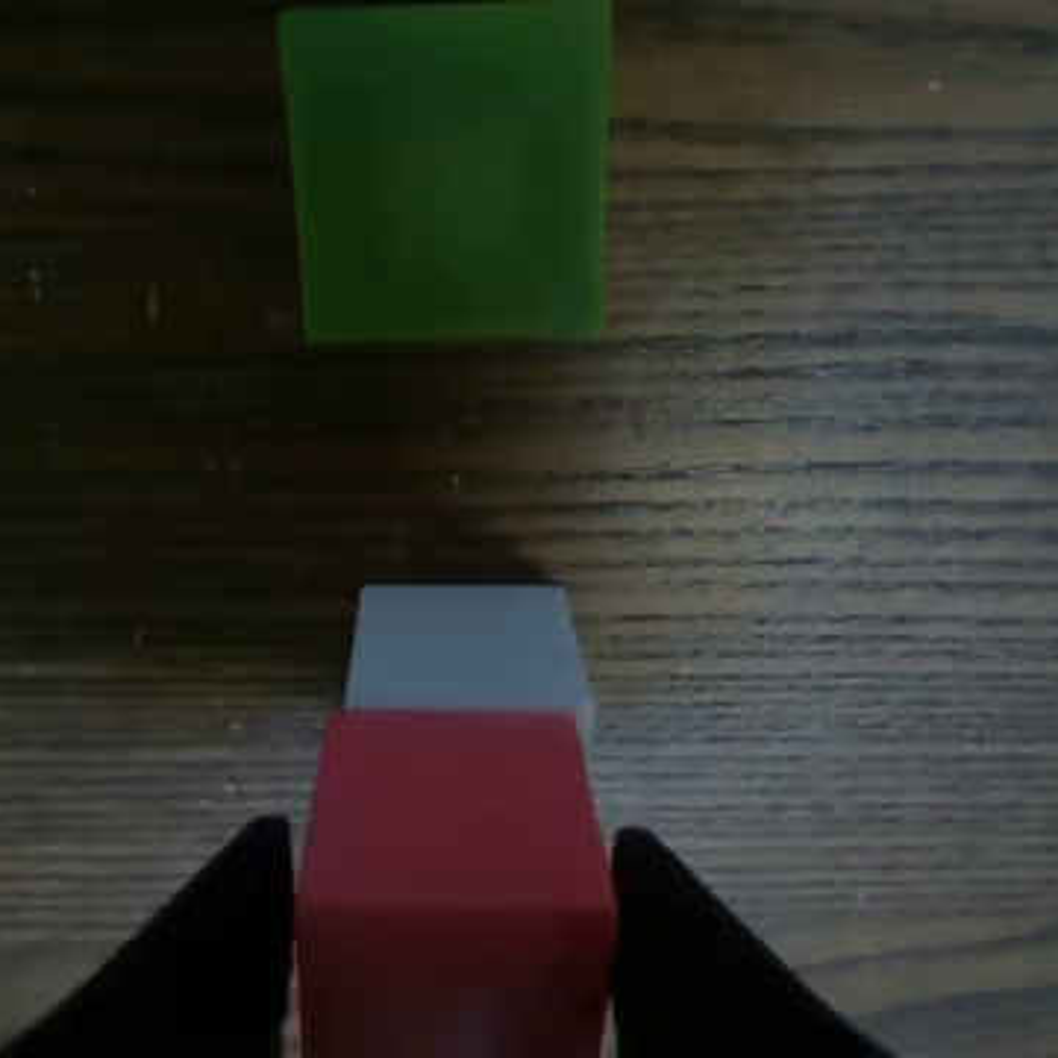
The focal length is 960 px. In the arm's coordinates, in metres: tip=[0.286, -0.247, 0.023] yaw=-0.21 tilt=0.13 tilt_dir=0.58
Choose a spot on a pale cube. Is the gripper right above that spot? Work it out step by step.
Pale cube: at (462, 648)
Where the gripper would land: (433, 706)
Offset right in the picture: about 0.004 m
Offset up in the picture: about 0.017 m
Picture right, in the arm's axes = (cos(yaw), sin(yaw)) = (cos(-0.21), sin(-0.21)) = (0.978, -0.208)
Picture up, in the arm's axes = (-sin(yaw), cos(yaw)) = (0.208, 0.978)
Move = offset right * picture right + offset up * picture up = 0.004 * (0.978, -0.208) + 0.017 * (0.208, 0.978) = (0.007, 0.016) m
New position = tip + move = (0.286, -0.247) + (0.007, 0.016) = (0.293, -0.231) m
Length of the move = sqrt(0.007^2 + 0.016^2) = 0.017 m
Lined up (within 0.02 m)? 0.017 < 0.02, so yes
